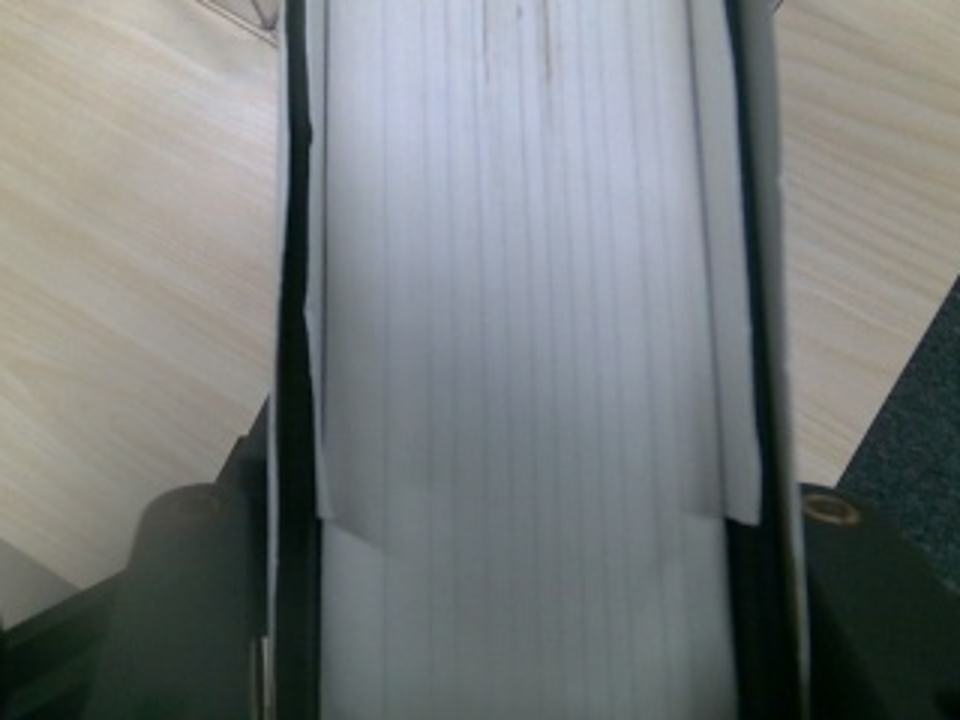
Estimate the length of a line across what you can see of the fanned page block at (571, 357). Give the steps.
Real span ≈ 4.6 cm
Edges: (316, 360), (748, 356)
Span in pixels = √((748 - 316)² + (360 - 356)²) = 432 px
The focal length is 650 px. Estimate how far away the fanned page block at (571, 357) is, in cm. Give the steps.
Distance from the camera = focal length · real span / span in pixels = 650 · 4.6 / 432 = 6.9 cm
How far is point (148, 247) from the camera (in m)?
0.29
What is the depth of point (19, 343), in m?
0.29
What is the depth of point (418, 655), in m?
0.07
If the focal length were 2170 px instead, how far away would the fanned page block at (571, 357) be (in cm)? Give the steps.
Distance from the camera = focal length · real span / span in pixels = 2170 · 4.6 / 432 = 23.1 cm
